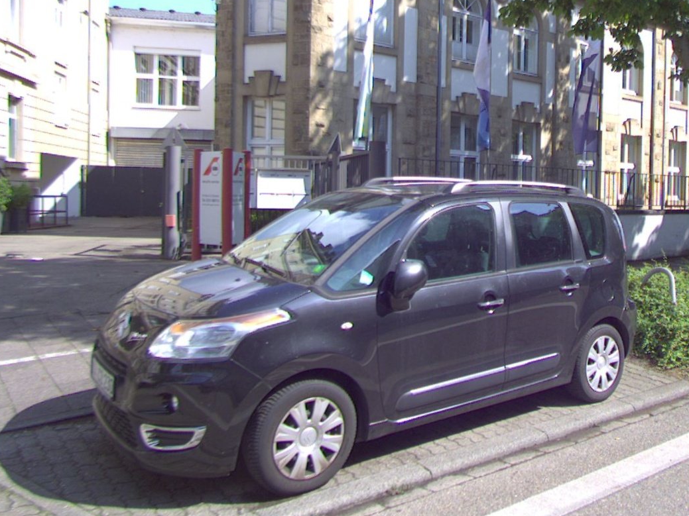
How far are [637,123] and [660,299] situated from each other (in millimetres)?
17721

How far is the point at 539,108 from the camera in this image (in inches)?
766

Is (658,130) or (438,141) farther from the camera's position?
(658,130)

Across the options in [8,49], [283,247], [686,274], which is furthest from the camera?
[8,49]

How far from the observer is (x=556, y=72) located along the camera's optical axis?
64.4ft

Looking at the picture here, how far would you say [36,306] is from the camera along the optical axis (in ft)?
25.9

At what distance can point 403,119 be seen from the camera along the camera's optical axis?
16838mm

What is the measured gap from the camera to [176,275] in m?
4.27

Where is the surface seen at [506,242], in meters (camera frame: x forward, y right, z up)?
(4.33, 1.09, 0.09)

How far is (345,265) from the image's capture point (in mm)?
3849

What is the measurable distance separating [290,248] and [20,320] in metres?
3.80

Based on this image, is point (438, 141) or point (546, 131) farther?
point (546, 131)

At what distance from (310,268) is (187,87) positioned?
34601 mm

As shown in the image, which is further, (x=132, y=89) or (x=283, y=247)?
(x=132, y=89)

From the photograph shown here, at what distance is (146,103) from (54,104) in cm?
688

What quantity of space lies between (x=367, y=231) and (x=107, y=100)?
1214 inches

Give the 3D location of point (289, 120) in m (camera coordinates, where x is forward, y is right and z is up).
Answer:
(15.71, -1.26, 3.11)

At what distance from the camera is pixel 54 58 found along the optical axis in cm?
2592

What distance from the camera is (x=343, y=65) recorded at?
15780 mm

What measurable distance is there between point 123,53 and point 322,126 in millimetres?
19841

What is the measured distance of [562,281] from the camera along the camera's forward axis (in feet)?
14.6

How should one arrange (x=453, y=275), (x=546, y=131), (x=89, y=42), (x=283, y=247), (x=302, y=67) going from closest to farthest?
(x=453, y=275) → (x=283, y=247) → (x=302, y=67) → (x=546, y=131) → (x=89, y=42)

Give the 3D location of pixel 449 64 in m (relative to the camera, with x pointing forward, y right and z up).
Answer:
(17.45, 2.86, 5.07)
